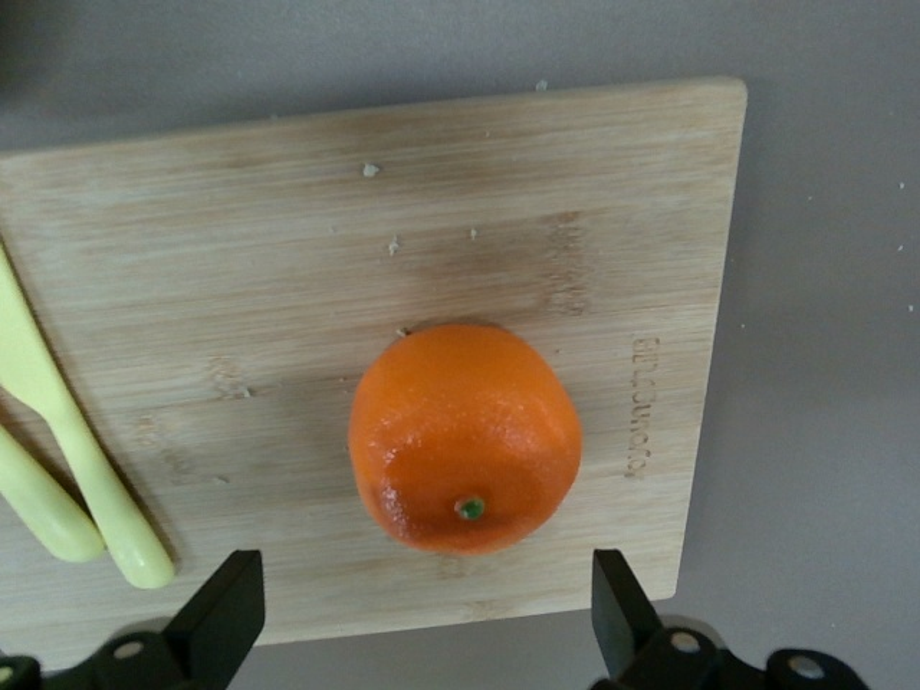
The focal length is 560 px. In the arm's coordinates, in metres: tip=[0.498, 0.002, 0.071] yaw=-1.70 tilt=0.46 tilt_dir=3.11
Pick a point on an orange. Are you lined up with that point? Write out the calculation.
Orange: pixel (466, 439)
Spot straight below the gripper: (429, 542)
Gap right in the picture: about 0.012 m
Gap up in the picture: about 0.037 m
Picture right, in the arm's axes = (cos(yaw), sin(yaw)) = (cos(-1.70), sin(-1.70)) = (-0.129, -0.992)
Picture up, in the arm's axes = (-sin(yaw), cos(yaw)) = (0.992, -0.129)
Move = gap right * picture right + gap up * picture up = 0.012 * (-0.129, -0.992) + 0.037 * (0.992, -0.129) = (0.035, -0.017) m
New position = tip + move = (0.498, 0.002) + (0.035, -0.017) = (0.533, -0.015) m
Distance to move = sqrt(0.035^2 + (-0.017)^2) = 0.039 m
Lined up (within 0.02 m)? 0.039 >= 0.02, so no
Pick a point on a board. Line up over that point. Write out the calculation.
Board: pixel (288, 230)
Spot straight below the gripper: (429, 542)
Gap right in the picture: about -0.040 m
Gap up in the picture: about 0.082 m
Picture right, in the arm's axes = (cos(yaw), sin(yaw)) = (cos(-1.70), sin(-1.70)) = (-0.129, -0.992)
Picture up, in the arm's axes = (-sin(yaw), cos(yaw)) = (0.992, -0.129)
Move = gap right * picture right + gap up * picture up = -0.040 * (-0.129, -0.992) + 0.082 * (0.992, -0.129) = (0.087, 0.029) m
New position = tip + move = (0.498, 0.002) + (0.087, 0.029) = (0.585, 0.031) m
Distance to move = sqrt(0.087^2 + 0.029^2) = 0.092 m
Lined up before moving (within 0.02 m)? 0.092 >= 0.02, so no
